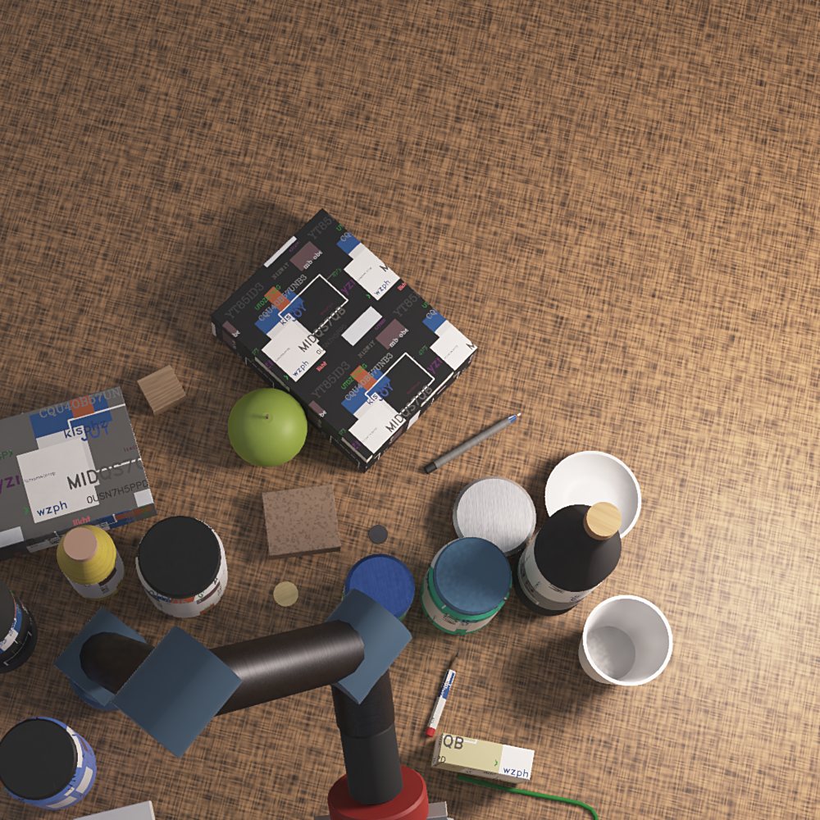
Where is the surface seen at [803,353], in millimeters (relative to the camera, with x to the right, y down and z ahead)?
(423, -60, 1814)

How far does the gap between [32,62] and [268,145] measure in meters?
0.273

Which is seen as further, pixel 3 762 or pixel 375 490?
pixel 375 490

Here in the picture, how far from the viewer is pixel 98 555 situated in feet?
5.127

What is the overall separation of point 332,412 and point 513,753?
0.380 m

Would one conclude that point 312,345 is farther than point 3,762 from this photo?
Yes

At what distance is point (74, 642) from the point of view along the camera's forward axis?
5.114ft

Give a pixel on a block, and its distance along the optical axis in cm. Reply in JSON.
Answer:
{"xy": [161, 390], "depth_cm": 172.9}

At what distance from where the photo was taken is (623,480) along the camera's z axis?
174.3cm

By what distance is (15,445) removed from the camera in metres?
1.663

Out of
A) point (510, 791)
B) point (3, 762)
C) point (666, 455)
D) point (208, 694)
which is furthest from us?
point (666, 455)

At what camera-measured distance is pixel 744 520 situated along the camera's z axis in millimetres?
1759

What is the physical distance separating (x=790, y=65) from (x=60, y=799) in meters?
1.119

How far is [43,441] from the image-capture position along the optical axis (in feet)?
5.467

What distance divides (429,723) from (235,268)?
51.8cm

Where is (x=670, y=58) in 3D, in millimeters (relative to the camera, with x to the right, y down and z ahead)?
(293, -395, 1897)

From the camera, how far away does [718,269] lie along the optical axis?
1833 mm

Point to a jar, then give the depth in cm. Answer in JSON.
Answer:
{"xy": [46, 763], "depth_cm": 149.3}

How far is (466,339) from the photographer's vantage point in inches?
67.92
